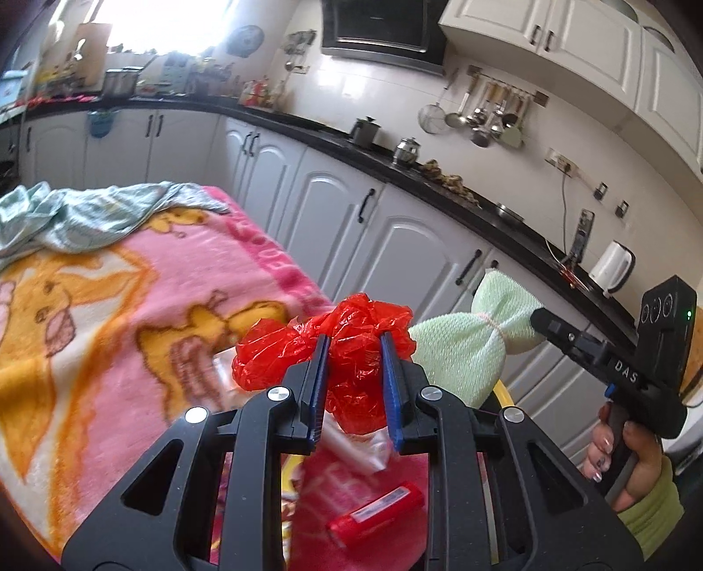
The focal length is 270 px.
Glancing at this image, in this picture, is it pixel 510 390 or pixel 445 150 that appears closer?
pixel 510 390

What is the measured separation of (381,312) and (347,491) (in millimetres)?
191

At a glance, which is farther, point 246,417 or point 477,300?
point 477,300

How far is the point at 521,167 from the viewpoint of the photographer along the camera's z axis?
3.324ft

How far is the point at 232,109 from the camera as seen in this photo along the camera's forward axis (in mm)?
1215

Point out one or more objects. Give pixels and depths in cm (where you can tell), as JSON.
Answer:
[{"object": "crumpled red plastic bag", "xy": [356, 325], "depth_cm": 11.8}, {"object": "light blue cloth", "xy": [88, 215]}, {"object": "red tube", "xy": [378, 514]}, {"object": "clear wrapper", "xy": [352, 444]}, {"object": "pink blanket", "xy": [110, 308]}, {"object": "green net", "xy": [466, 347]}]

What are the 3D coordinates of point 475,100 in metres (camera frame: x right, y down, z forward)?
(0.621, -0.900, 1.035)

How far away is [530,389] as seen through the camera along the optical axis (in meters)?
0.697

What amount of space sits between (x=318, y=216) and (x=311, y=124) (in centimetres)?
67.7

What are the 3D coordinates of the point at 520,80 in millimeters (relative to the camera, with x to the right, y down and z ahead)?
(833, -988, 865)

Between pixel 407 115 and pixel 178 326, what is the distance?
57.58 inches

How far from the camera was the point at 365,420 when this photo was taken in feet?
0.359

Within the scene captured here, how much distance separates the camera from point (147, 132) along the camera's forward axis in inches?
39.29

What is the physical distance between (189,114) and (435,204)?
1.451 m

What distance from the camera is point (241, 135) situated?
122.7 cm

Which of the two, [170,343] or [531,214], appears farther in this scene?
[531,214]

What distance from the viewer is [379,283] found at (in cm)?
95.4

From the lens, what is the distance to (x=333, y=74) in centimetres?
143.6
